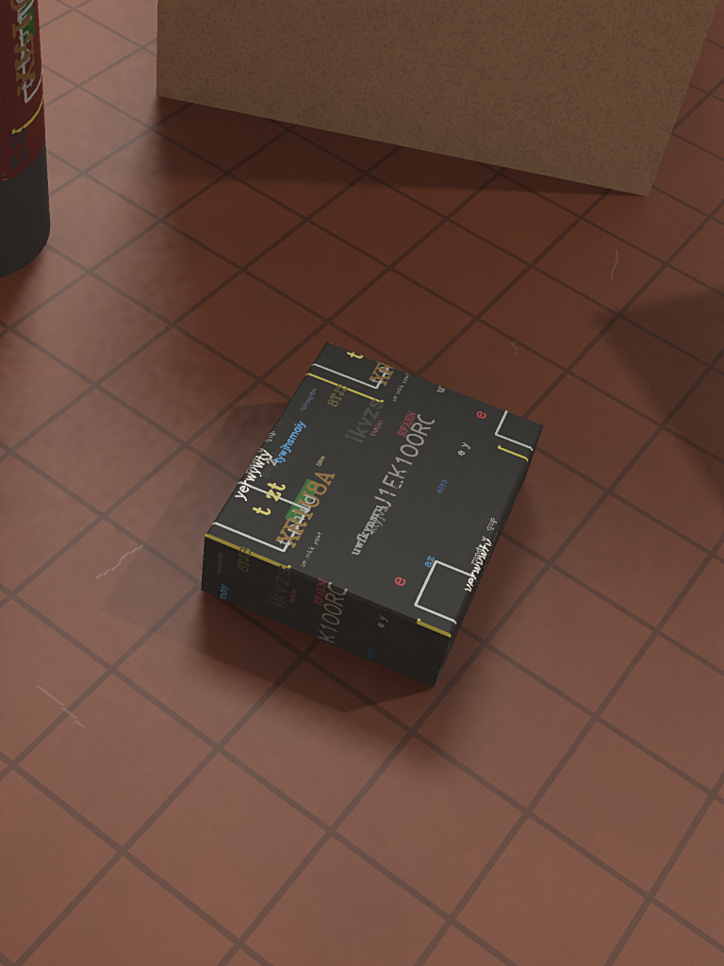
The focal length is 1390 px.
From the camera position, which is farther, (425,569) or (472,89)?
(472,89)

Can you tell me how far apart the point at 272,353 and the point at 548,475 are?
0.334ft

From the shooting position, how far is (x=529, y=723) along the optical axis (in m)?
0.392

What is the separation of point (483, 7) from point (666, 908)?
0.317 m

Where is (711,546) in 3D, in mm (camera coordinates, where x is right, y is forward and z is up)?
(111, 441, -20)

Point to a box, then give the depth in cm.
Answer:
(371, 512), 39.7 cm

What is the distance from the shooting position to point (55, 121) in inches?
21.02

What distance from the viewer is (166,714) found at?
1.242ft

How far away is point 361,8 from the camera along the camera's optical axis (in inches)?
20.05

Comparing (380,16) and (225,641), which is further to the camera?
(380,16)

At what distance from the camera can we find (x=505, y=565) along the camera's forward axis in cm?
42.6

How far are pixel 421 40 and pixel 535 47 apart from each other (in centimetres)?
4.2

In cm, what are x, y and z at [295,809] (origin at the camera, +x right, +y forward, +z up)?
(-1.8, 36.6, -8.6)

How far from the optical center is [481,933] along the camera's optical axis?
35.1 centimetres

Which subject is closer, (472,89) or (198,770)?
(198,770)

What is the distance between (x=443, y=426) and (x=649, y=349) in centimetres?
11.2

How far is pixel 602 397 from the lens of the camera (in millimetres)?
477

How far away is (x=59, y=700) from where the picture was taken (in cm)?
37.7
